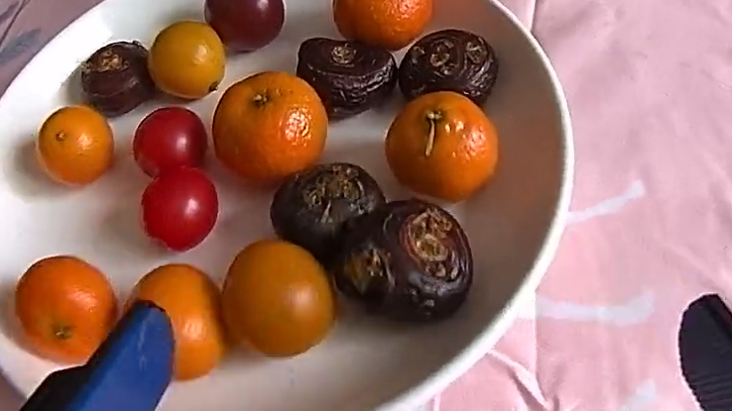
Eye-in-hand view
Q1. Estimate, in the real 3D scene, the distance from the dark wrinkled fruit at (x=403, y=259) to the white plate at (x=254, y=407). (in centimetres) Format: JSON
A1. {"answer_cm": 6.9}

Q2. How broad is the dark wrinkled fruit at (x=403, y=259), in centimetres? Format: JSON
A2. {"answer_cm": 4.3}

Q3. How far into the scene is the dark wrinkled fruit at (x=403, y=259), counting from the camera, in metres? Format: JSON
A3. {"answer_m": 0.184}

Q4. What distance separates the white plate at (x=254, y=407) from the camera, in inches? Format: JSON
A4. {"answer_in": 6.9}

